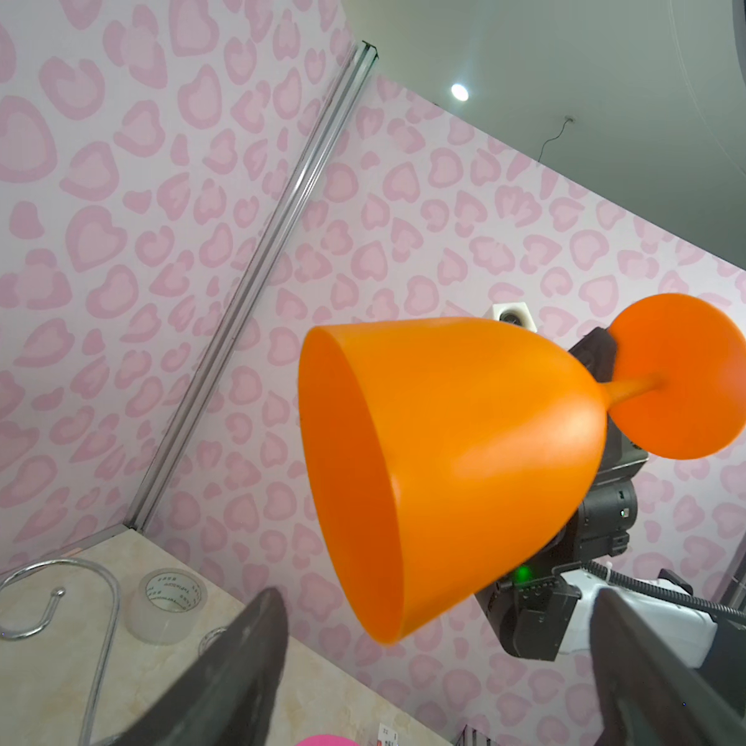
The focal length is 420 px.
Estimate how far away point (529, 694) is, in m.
0.773
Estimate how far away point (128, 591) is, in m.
0.650
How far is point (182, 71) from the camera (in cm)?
50.6
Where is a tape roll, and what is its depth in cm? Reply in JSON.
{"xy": [170, 594], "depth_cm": 66.8}
